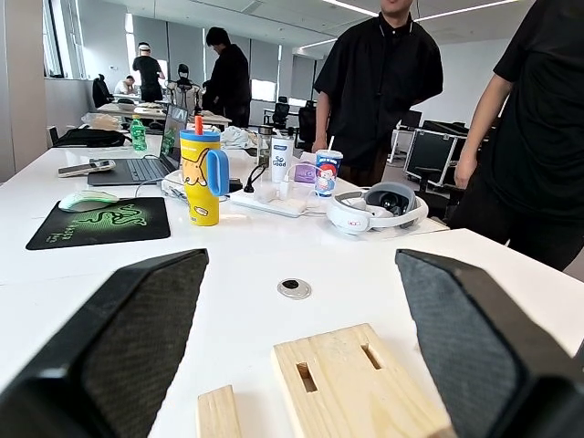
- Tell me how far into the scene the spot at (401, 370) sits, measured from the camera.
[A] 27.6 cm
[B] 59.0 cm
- A
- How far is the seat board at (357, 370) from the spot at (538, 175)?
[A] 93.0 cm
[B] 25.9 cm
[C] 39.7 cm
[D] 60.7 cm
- A
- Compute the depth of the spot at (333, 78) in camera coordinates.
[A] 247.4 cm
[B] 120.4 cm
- B
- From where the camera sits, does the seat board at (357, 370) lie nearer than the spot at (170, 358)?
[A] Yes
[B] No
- B
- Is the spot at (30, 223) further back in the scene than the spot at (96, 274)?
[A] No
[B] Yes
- B
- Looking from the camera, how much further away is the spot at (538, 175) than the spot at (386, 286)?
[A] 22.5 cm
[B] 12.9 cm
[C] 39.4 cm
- C
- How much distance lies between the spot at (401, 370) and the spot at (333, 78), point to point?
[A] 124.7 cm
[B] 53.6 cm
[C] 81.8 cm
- A
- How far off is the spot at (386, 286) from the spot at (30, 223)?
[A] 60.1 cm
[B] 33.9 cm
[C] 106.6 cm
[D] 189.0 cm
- A
